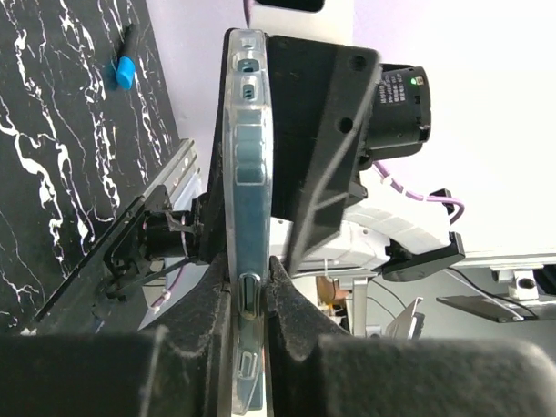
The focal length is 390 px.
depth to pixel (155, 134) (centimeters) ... 59.5
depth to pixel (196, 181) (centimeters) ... 76.9
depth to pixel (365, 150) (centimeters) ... 32.0
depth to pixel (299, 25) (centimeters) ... 21.2
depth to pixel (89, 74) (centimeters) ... 42.2
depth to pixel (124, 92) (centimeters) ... 50.3
